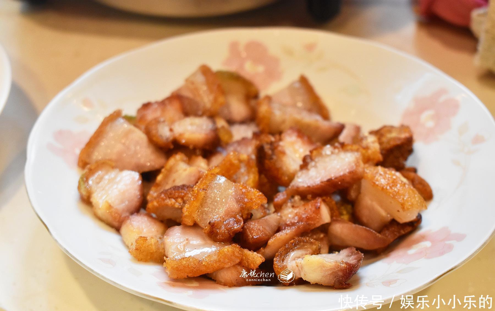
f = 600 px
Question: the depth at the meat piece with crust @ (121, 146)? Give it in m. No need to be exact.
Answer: 0.30 m

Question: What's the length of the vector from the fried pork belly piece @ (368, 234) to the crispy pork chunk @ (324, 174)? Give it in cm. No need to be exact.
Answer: 3 cm

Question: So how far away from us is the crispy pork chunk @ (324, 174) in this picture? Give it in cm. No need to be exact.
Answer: 28 cm

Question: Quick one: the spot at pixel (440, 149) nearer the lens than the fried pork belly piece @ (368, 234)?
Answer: No

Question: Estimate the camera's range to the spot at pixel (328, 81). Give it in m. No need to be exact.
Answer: 0.36 m

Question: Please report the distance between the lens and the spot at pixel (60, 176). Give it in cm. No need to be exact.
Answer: 29 cm

